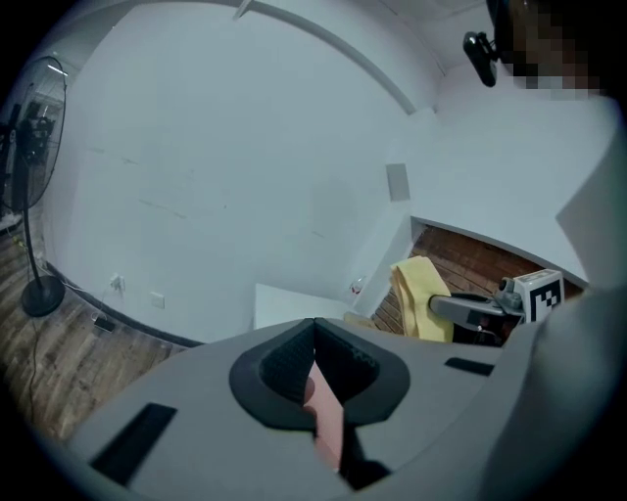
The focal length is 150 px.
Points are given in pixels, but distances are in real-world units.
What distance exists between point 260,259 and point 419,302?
68.7 centimetres

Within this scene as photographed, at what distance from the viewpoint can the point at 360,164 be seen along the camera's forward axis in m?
0.728

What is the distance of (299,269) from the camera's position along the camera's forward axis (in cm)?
81.4

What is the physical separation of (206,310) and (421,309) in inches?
38.33

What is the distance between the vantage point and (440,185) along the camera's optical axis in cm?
65.4

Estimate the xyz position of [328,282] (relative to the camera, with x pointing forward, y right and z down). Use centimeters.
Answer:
(91.0, 10.4, 21.2)

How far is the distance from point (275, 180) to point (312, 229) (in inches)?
11.81

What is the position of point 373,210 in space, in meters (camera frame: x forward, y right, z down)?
(0.855, 0.379, -0.233)

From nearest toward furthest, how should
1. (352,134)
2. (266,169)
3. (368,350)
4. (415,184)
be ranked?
(368,350)
(266,169)
(352,134)
(415,184)

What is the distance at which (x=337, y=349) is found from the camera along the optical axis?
0.259ft

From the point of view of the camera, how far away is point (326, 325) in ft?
0.317

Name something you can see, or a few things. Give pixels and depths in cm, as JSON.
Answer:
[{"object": "cloth", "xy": [421, 294], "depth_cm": 18.3}]

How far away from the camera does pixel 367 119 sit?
0.649m

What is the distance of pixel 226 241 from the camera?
63.9 centimetres

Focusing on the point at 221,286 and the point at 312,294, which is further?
the point at 312,294

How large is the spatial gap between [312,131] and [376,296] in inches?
40.50

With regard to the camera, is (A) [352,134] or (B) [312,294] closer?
(A) [352,134]

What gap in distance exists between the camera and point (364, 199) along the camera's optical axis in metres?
0.808
